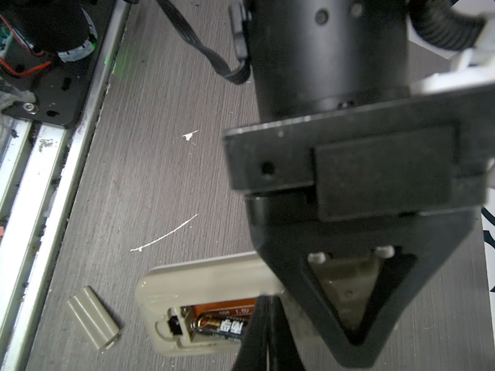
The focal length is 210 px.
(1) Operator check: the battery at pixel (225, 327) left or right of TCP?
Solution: The answer is left.
